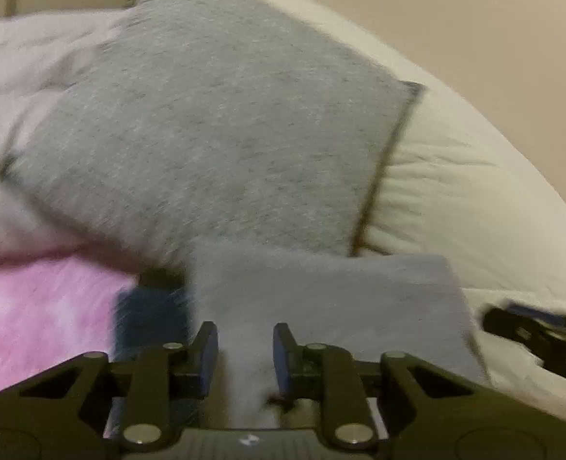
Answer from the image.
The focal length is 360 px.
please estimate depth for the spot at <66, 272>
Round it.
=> Approx. 0.37 meters
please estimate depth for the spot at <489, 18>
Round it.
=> Approx. 0.48 meters
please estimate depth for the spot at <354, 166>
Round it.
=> Approx. 0.40 meters
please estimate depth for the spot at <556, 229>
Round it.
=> Approx. 0.35 meters
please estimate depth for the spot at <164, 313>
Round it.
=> Approx. 0.22 meters
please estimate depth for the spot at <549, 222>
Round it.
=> Approx. 0.36 meters
